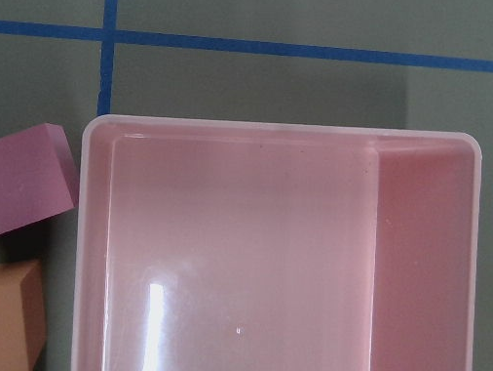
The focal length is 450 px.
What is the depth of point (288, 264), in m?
0.373
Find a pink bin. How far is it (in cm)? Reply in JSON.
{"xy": [246, 246], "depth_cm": 36.9}
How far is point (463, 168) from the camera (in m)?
0.294
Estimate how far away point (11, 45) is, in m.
0.354
